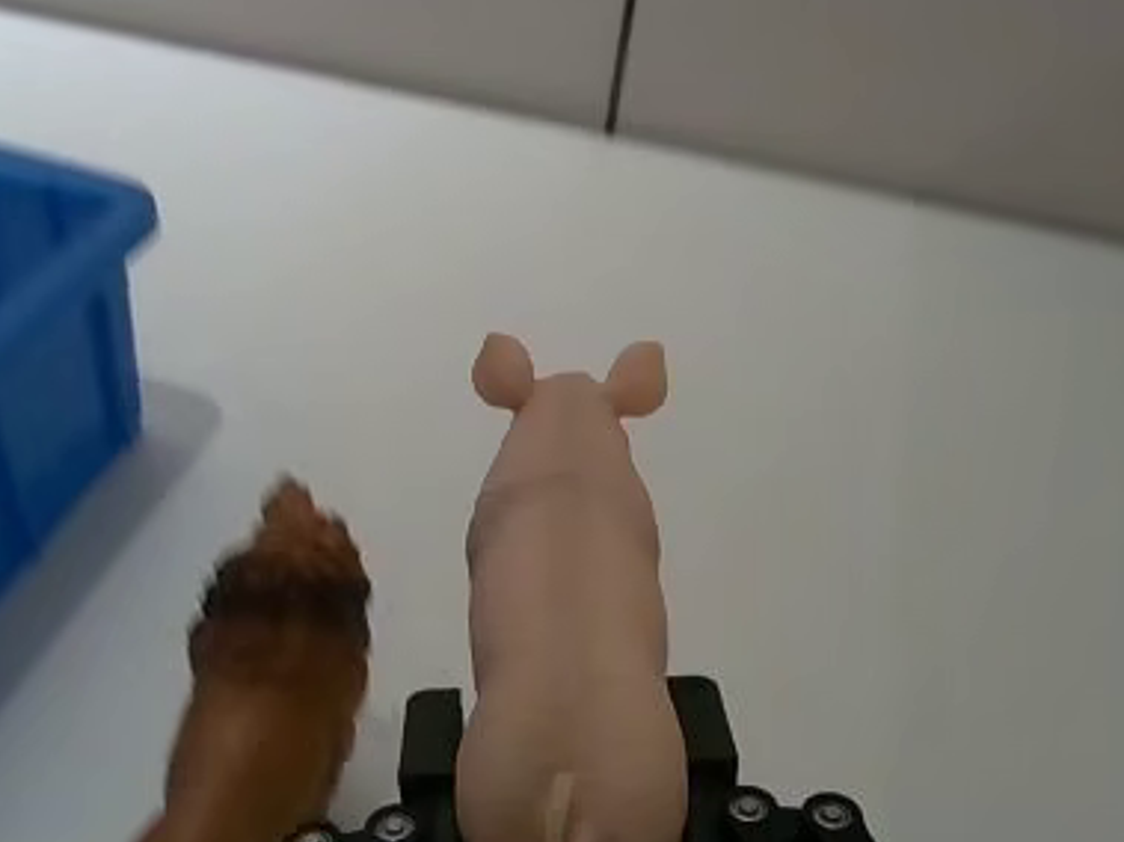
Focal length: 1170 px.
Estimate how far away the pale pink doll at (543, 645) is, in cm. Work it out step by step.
True size: about 2.8 cm
Endpoints: (468, 642), (670, 650)
Apparent size = sqrt((670 - 468)^2 + (650 - 642)^2) = 202 px
Distance from the camera = focal length * true size / apparent size = 1170 * 2.8 / 202 = 16.2 cm
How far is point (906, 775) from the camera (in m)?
0.268
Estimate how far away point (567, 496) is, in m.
0.174
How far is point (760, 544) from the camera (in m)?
0.324
